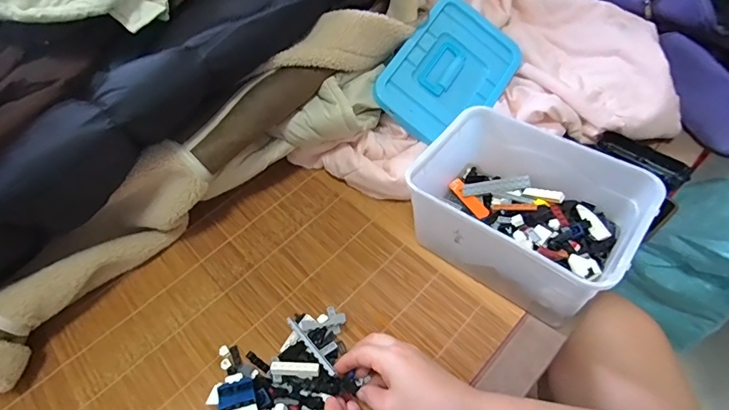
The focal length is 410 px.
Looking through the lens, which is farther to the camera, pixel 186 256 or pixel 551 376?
pixel 186 256

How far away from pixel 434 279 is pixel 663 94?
37.4cm

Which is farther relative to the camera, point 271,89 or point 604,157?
point 271,89

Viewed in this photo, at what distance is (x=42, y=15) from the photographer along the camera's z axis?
39.6 cm

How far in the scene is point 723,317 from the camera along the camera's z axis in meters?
0.557

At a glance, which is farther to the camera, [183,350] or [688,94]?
[688,94]

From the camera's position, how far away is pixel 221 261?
0.520m

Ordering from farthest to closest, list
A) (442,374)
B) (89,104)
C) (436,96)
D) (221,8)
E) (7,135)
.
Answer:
1. (436,96)
2. (221,8)
3. (7,135)
4. (89,104)
5. (442,374)

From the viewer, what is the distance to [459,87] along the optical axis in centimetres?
57.2

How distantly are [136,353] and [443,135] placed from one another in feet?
1.371

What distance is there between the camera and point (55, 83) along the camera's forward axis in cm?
44.2

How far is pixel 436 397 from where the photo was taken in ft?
1.086

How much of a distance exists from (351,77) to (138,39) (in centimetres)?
25.2

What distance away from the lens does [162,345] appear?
0.458m

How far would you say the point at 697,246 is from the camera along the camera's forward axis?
1.706 feet

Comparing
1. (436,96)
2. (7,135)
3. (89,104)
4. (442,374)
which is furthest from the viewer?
(436,96)

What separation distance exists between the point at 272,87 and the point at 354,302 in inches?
10.53

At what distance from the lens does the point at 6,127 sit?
0.430m

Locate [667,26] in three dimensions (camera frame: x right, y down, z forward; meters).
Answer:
(0.419, -0.246, 0.569)

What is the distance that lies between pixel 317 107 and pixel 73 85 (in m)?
0.262

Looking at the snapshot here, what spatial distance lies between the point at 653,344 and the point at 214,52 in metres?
0.544

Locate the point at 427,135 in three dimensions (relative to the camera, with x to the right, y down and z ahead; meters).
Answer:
(0.083, -0.091, 0.540)

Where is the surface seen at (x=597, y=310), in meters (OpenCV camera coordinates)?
(0.251, 0.114, 0.443)
